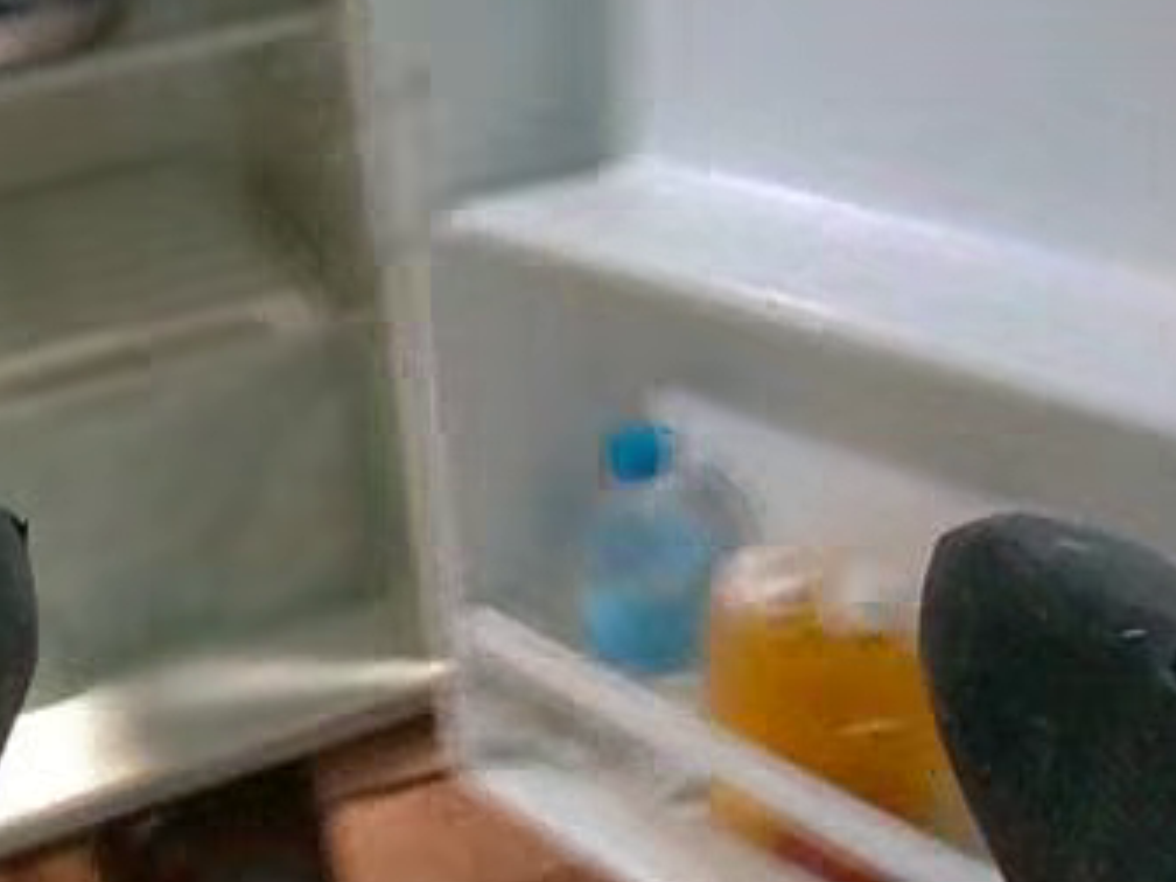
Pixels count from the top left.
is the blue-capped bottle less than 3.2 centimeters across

No

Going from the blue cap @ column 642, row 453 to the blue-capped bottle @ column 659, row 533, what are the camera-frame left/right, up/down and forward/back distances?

Right by 1.0 centimeters, then down by 3.6 centimeters, then forward by 1.3 centimeters

